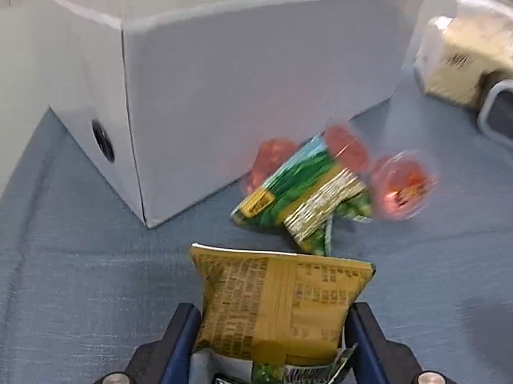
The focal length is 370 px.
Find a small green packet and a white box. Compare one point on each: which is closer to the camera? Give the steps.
Small green packet: pixel (312, 190), depth ≈ 19.9 cm
White box: pixel (199, 53), depth ≈ 15.3 cm
Compare the depths: 15.3 < 19.9
Closer to the camera: white box
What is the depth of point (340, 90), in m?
0.27
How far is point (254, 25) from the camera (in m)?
0.17
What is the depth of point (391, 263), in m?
0.21
